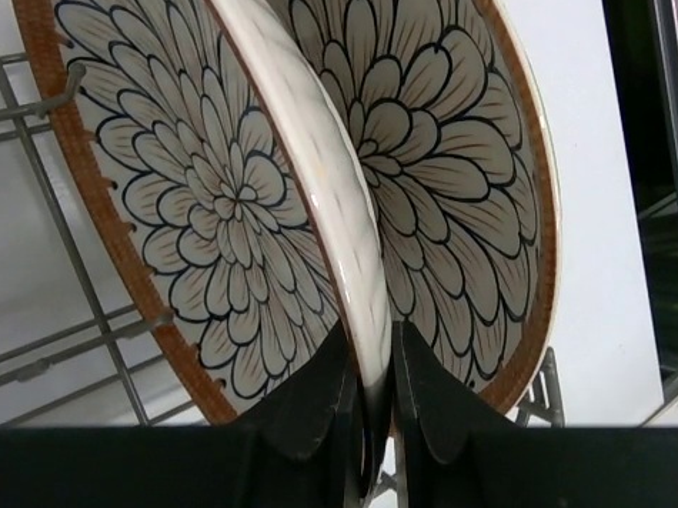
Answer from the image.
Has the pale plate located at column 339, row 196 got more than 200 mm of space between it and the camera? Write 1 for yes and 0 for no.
0
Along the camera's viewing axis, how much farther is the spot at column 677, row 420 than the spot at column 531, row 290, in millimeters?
406 mm.
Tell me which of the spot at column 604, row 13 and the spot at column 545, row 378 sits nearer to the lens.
The spot at column 545, row 378.
